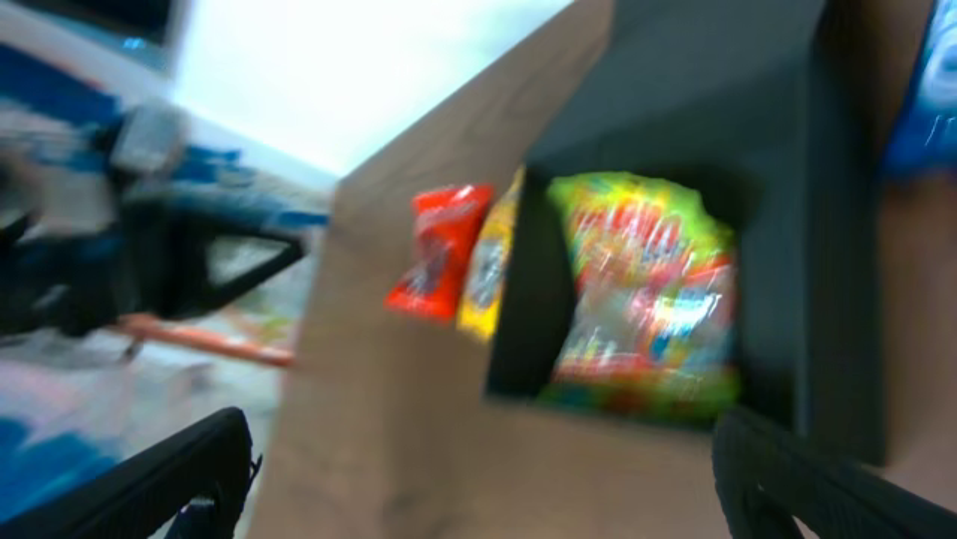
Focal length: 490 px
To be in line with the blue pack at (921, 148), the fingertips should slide eight inches to the right.
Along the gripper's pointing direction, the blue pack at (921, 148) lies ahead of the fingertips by six inches.
